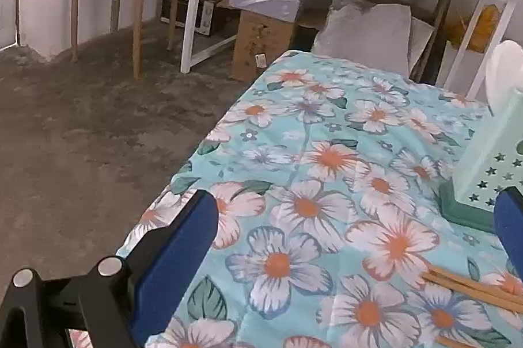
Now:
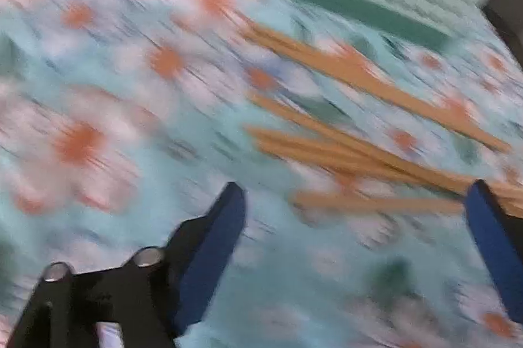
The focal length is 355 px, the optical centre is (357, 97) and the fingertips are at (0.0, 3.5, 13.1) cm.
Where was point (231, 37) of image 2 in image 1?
[415, 280]
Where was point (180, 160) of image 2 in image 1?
out of view
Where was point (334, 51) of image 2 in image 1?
[499, 282]
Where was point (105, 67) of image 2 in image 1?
[311, 317]
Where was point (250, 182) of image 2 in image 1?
out of view
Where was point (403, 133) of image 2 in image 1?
out of view
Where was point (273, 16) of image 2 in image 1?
[449, 258]
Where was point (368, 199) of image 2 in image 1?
out of view
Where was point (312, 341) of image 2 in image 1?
out of view
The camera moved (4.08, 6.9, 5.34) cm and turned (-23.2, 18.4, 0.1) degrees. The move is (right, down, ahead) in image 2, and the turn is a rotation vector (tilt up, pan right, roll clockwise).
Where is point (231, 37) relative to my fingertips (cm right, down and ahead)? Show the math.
Same point in image 1: (415, 280)
Lens distortion: too large to triangulate
Estimated depth ≈ 21.5 cm
Right of the camera ≈ -8.0 cm
Down from the camera ≈ -3.9 cm
Offset = (right, down, depth) − fingertips = (-8.0, -3.9, 21.5) − (0.0, 3.5, 13.1) = (-8.0, -7.4, 8.4) cm
Would the fingertips close on that exact spot? no
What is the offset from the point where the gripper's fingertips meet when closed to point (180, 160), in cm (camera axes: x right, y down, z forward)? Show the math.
Same point in image 1: out of view, so can't triangulate
Estimated depth ≈ 14.2 cm
Right of the camera ≈ -7.9 cm
Down from the camera ≈ 2.8 cm
Offset = (right, down, depth) − fingertips = (-7.9, 2.8, 14.2) − (0.0, 3.5, 13.1) = (-7.9, -0.7, 1.1) cm
Would the fingertips close on that exact spot? no
